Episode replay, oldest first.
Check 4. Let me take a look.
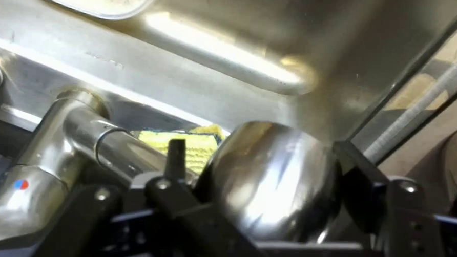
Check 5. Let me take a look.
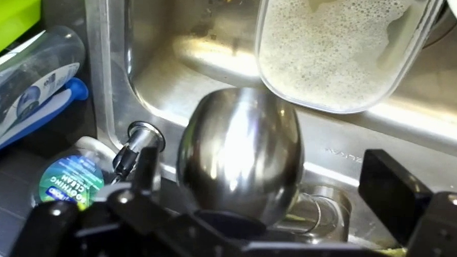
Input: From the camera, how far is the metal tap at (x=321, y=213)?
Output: ~361 millimeters
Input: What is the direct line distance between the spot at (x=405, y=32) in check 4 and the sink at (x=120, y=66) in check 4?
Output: ~253 millimeters
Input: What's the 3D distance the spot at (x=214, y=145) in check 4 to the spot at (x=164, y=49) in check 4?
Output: ~149 millimeters
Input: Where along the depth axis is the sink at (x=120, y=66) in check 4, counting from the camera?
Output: ~360 millimeters
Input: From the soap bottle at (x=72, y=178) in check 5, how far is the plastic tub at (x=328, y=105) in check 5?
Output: ~308 millimeters
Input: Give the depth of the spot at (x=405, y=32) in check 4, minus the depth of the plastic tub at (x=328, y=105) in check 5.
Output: -105 millimeters
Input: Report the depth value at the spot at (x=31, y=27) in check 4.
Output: ~347 millimeters
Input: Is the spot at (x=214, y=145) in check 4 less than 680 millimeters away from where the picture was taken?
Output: Yes
